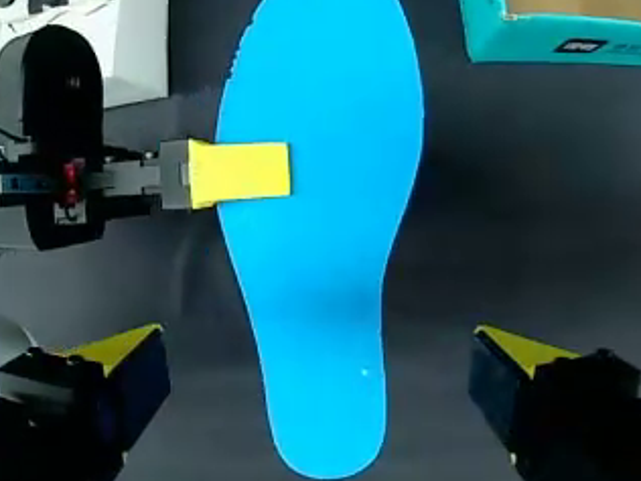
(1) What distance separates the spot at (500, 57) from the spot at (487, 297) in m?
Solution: 0.298 metres.
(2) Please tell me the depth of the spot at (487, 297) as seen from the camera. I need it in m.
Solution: 0.512 metres.
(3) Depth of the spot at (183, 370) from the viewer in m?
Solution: 0.572 metres.
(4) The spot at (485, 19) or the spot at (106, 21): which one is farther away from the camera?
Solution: The spot at (106, 21).
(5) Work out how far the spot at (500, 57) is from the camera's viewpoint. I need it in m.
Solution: 0.447 metres.
